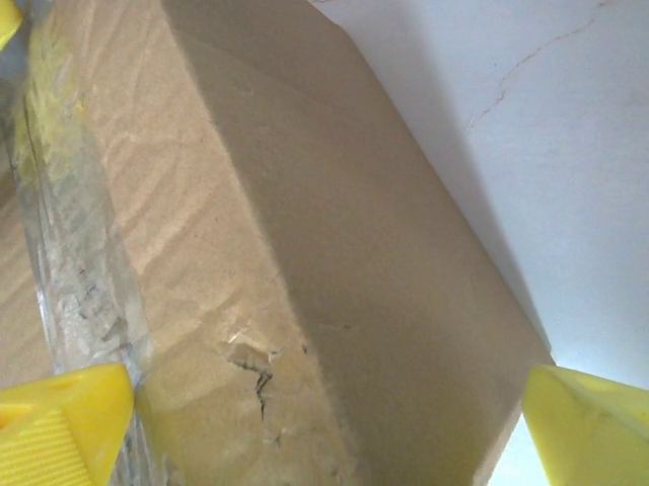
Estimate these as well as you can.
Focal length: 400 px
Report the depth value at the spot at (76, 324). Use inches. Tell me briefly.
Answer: Around 4.3 inches.
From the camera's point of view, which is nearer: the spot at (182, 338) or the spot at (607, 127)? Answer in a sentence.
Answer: The nearer one is the spot at (182, 338).
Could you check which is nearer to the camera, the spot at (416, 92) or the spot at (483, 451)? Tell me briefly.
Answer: Closer: the spot at (483, 451)
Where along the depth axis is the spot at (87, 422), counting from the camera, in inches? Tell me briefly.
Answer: Roughly 3.1 inches.
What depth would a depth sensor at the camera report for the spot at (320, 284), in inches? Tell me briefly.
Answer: About 3.0 inches.
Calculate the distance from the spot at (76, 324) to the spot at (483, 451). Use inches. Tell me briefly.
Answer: About 4.2 inches, straight-line.
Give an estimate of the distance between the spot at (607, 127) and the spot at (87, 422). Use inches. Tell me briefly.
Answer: ~8.3 inches
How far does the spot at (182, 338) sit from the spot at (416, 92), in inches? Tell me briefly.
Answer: 7.6 inches or so.
